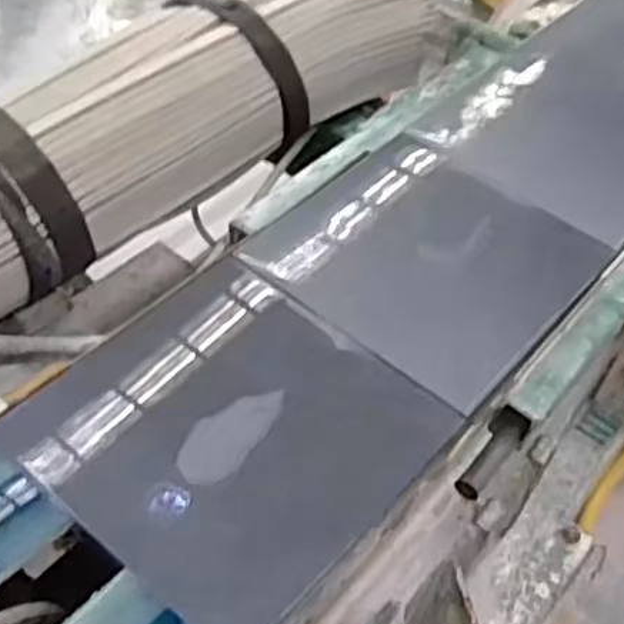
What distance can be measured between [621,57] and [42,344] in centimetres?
90.1

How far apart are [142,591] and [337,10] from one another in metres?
0.897

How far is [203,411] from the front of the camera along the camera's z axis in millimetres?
722

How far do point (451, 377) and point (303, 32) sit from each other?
621 millimetres

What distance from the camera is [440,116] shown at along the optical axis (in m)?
1.073

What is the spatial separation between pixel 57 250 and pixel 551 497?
0.730 meters

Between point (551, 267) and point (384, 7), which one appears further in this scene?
point (384, 7)

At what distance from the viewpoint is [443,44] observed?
1.363 metres

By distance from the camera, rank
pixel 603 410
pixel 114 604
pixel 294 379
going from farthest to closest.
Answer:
pixel 603 410
pixel 294 379
pixel 114 604

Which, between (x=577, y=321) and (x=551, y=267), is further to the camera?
(x=551, y=267)

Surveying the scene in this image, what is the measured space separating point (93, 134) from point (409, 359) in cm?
53.2

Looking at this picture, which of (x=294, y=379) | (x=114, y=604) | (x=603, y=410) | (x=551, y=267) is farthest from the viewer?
(x=603, y=410)

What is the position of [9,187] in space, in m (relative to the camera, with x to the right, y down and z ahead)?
(-0.364, -0.149, 1.008)

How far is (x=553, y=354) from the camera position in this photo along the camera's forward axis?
0.812 meters

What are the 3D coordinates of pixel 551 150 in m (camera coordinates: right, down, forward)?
(0.312, -0.209, 1.086)

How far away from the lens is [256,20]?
118.4 cm

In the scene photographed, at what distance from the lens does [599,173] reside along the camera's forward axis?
1.065m

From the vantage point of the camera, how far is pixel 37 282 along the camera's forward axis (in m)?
1.048

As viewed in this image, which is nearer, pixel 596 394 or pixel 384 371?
pixel 384 371

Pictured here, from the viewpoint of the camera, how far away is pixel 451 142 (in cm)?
104.5

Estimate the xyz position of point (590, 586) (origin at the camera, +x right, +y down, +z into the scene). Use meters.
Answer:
(0.364, 0.358, 1.056)

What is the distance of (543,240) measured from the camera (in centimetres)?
94.7

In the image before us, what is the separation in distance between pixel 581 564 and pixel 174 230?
1.037 meters
